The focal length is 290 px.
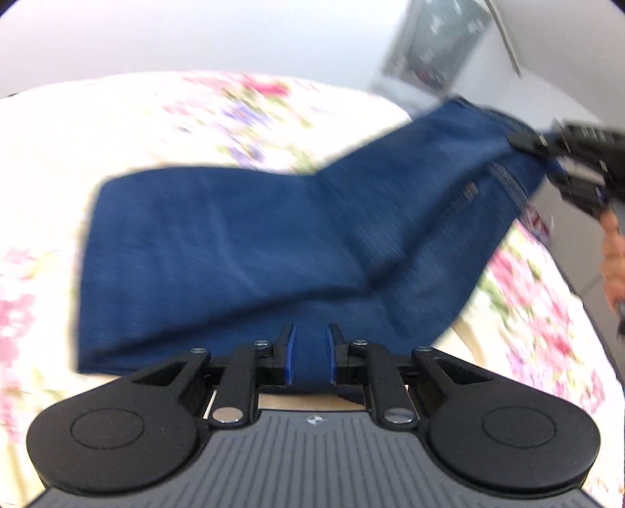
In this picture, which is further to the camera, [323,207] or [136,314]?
[323,207]

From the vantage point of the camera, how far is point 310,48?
1501mm

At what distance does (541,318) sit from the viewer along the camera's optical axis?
0.36 m

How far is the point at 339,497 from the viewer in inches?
1.48

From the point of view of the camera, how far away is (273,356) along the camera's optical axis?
0.10 m

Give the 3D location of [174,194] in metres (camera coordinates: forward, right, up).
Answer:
(0.272, -0.145, 0.068)

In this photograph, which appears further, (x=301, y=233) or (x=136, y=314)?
(x=301, y=233)

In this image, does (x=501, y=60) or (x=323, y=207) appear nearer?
(x=323, y=207)

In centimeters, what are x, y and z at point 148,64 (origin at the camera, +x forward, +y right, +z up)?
(115.5, -92.7, 110.2)

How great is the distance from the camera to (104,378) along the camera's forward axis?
15.7cm

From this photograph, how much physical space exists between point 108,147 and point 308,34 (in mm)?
1688

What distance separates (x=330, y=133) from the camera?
0.51m

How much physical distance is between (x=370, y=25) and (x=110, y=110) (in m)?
1.90

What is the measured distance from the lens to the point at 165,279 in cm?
20.4

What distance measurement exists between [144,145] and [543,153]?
1.555ft

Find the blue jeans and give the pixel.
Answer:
(242,242)

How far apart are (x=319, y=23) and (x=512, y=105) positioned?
233.5cm

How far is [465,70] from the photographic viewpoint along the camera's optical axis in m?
2.02
